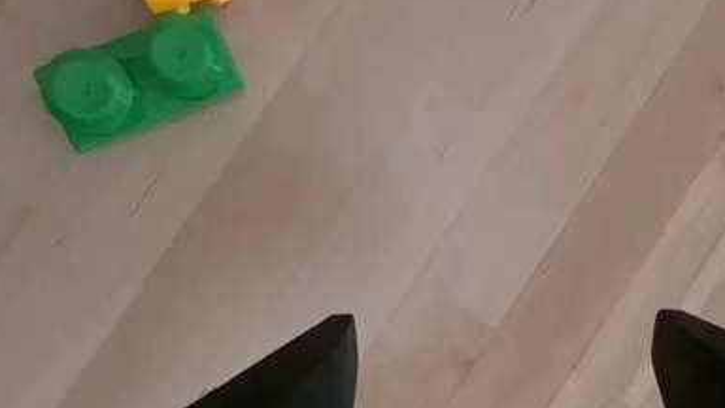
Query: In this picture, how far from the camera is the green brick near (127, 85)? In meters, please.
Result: Approximately 0.201 m
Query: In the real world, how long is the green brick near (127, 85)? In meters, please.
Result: Approximately 0.060 m
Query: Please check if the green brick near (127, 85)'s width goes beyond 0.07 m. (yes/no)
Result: No
